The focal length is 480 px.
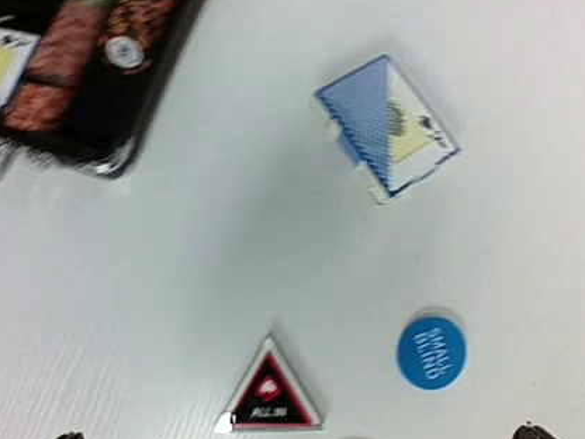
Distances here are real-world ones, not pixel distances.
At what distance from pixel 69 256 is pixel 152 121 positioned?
0.112m

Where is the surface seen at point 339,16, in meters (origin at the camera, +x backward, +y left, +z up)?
(-0.362, -0.037, 0.162)

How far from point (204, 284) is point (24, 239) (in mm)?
136

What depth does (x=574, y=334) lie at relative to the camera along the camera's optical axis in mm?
323

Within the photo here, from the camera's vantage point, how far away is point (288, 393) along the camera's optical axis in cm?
29.6

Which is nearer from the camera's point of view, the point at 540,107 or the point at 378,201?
the point at 378,201

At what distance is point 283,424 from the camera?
0.291 m

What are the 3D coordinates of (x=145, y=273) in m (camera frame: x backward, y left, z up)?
(-0.310, 0.098, -0.036)

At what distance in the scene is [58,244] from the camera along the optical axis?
1.016 ft

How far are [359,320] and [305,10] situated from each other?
24.0 cm

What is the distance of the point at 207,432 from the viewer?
0.292 metres

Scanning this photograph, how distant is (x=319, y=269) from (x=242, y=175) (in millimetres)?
83

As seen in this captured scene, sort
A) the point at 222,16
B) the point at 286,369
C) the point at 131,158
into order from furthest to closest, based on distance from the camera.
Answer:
the point at 222,16, the point at 131,158, the point at 286,369

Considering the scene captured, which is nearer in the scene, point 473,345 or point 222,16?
point 473,345

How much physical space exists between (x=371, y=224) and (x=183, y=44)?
0.195m

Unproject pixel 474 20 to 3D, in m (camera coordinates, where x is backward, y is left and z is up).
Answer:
(-0.372, -0.156, 0.171)

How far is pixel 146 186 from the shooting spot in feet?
1.058

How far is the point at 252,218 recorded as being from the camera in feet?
1.060

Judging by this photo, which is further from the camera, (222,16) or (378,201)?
(222,16)

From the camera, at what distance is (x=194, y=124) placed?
334 millimetres

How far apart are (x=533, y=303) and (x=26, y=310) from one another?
0.366m

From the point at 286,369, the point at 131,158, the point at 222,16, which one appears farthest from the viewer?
the point at 222,16

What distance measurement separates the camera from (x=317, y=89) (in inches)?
13.64
